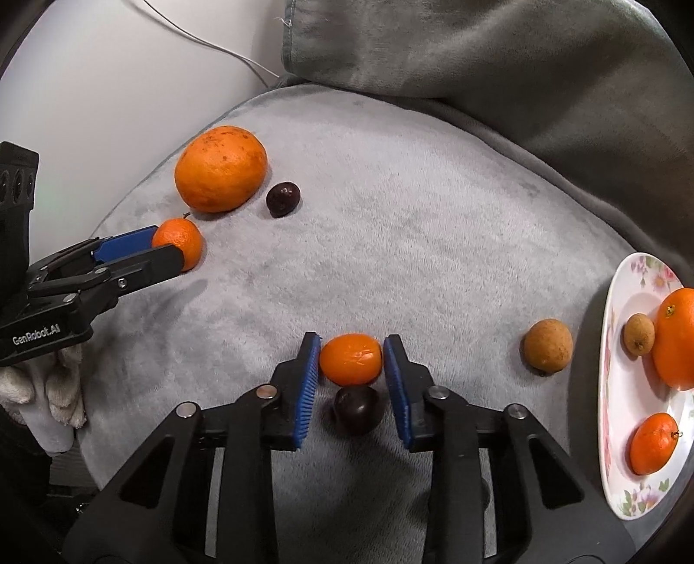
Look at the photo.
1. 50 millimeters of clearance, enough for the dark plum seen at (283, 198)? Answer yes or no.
yes
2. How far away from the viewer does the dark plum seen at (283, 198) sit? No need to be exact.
166 millimeters
